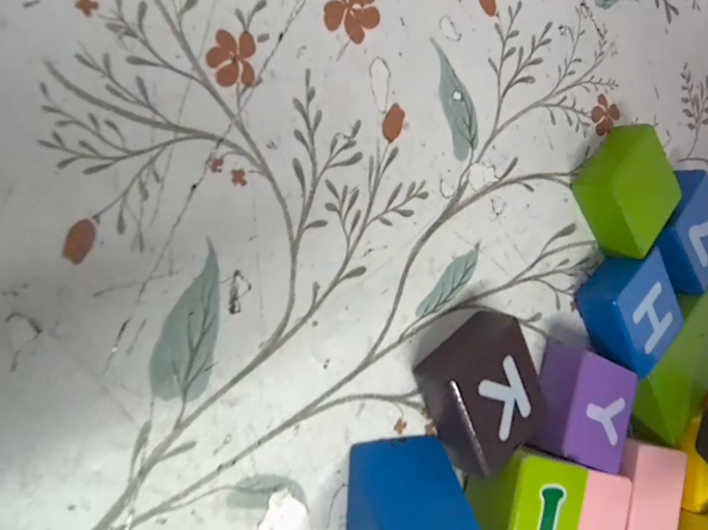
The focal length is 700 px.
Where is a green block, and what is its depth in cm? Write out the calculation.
Pixel: (626, 188)
Opposite edges: (605, 139), (651, 246)
Apparent size = sqrt((651 - 605)^2 + (246 - 139)^2) = 116 px
Actual size: about 3.6 cm
Distance from the camera = focal length * actual size / apparent size = 700 * 3.6 / 116 = 21.7 cm
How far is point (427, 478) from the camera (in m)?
0.183
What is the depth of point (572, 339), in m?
0.230
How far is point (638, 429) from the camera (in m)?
0.243
